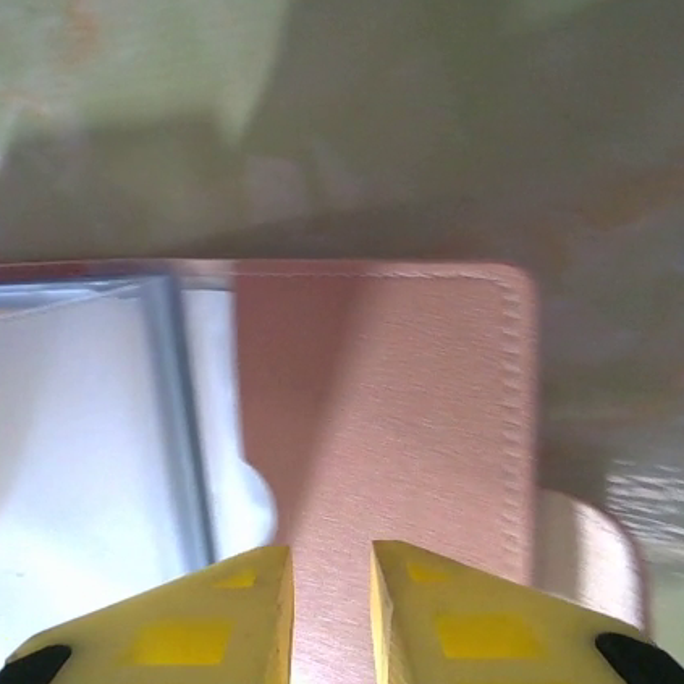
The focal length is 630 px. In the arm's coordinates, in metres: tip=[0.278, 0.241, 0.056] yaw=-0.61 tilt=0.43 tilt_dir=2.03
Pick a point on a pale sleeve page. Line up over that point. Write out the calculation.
Pale sleeve page: at (26, 426)
Where the gripper would land: (395, 474)
Gap right in the image ≈ -0.062 m
Gap up in the image ≈ 0.014 m
Image right, in the arm's axes = (cos(yaw), sin(yaw)) = (cos(-0.61), sin(-0.61)) = (0.820, -0.573)
Image up, in the arm's axes = (-sin(yaw), cos(yaw)) = (0.573, 0.820)
Move = gap right · image right + gap up · image up = -0.062 · (0.820, -0.573) + 0.014 · (0.573, 0.820) = (-0.043, 0.047) m
New position = tip + move = (0.278, 0.241) + (-0.043, 0.047) = (0.235, 0.288) m
Length of the move = √((-0.043)² + 0.047²) = 0.064 m
Lined up already (within 0.02 m)? 0.064 ≥ 0.02, so no
